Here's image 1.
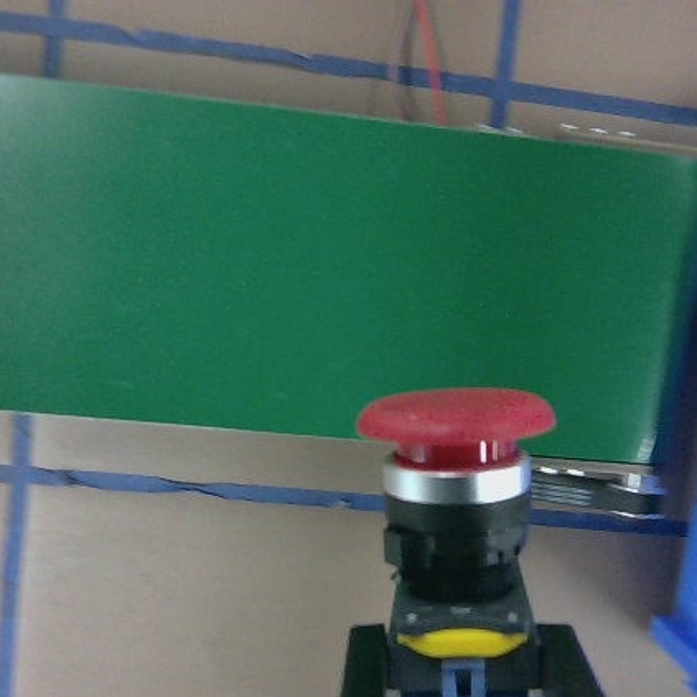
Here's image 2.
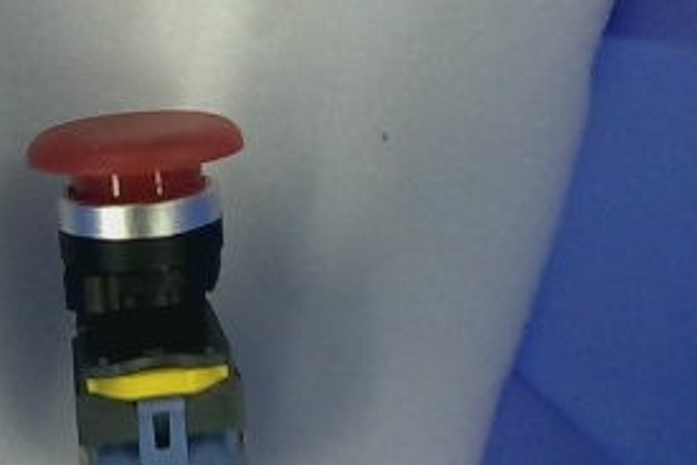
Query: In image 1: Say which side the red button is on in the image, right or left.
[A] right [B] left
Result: [A] right
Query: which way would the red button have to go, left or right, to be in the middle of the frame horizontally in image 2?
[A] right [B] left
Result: [A] right
